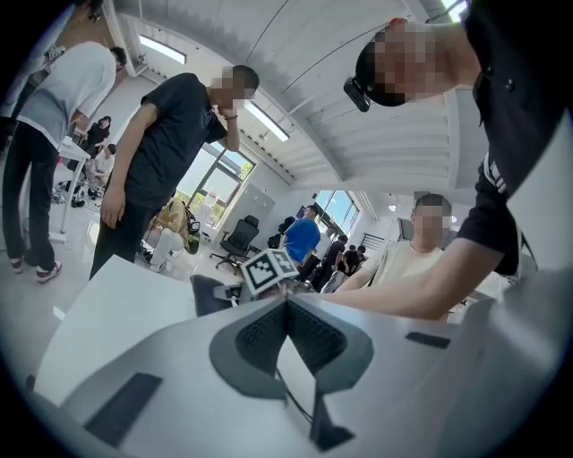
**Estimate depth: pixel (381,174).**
197 cm

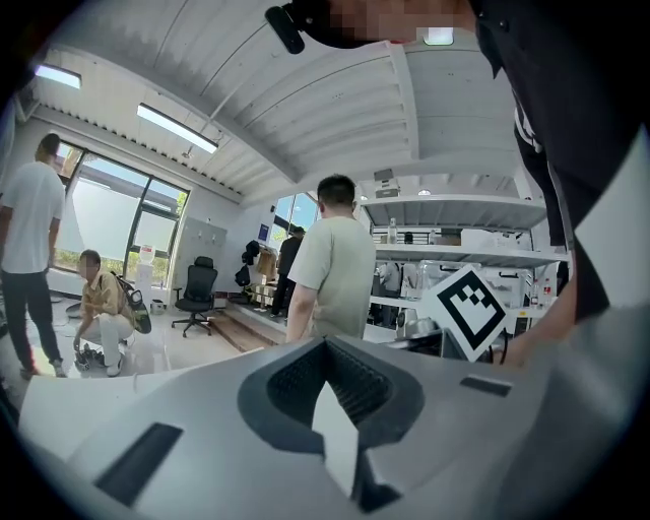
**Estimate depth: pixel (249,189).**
325 cm

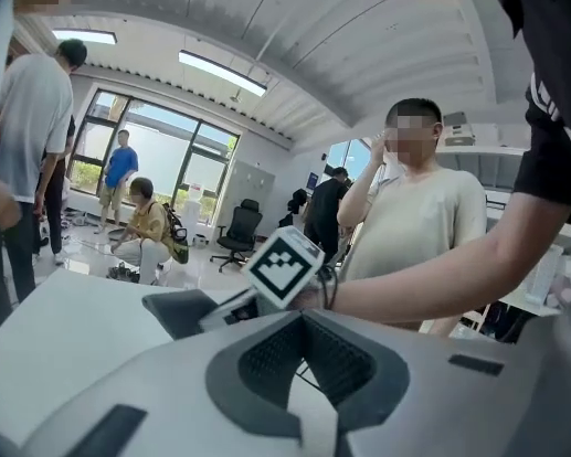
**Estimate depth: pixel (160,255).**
146 cm

